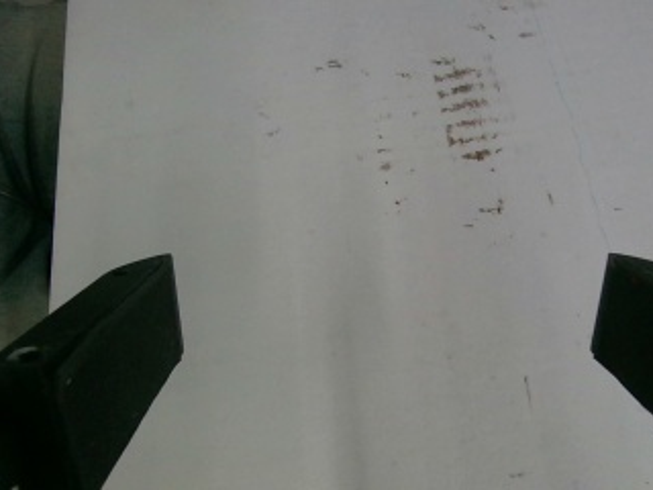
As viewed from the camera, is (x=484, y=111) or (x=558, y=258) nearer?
(x=558, y=258)

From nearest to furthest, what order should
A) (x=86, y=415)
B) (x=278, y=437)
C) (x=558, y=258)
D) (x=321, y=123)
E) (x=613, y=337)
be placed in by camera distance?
(x=86, y=415)
(x=613, y=337)
(x=278, y=437)
(x=558, y=258)
(x=321, y=123)

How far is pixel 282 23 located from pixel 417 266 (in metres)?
0.18

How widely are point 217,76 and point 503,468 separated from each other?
266mm

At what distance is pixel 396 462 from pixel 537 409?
0.07 meters

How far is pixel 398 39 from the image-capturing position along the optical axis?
278 millimetres

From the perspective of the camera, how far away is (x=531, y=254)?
0.782 feet

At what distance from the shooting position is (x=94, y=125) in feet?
0.86

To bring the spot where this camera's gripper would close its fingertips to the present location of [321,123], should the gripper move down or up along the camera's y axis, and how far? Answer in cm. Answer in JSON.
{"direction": "up", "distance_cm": 7.8}

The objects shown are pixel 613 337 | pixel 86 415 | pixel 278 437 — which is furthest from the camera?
pixel 278 437

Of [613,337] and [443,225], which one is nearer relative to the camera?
[613,337]

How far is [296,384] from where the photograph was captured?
0.22 meters

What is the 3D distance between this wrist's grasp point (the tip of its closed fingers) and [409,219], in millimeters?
138

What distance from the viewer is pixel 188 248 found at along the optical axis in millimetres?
242

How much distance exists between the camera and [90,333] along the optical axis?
0.07m

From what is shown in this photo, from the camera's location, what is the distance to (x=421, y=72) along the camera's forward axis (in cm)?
27.1

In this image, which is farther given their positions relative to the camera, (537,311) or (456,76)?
(456,76)

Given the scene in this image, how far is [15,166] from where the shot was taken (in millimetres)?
413

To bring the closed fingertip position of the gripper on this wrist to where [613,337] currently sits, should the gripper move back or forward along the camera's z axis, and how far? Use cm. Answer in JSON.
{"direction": "back", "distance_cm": 2.3}

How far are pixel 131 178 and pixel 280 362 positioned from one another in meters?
0.13

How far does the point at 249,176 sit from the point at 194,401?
0.399 feet

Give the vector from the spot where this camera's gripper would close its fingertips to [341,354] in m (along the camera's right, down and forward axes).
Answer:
(-0.006, 0.049, 0.113)

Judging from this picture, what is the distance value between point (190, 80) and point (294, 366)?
179mm

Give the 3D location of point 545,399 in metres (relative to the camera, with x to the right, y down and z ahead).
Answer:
(0.110, 0.077, 0.217)

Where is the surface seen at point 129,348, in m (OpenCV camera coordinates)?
(-0.033, 0.017, 0.075)

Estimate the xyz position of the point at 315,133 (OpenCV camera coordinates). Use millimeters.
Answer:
(-6, -65, 260)

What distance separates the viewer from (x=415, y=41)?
27.7cm
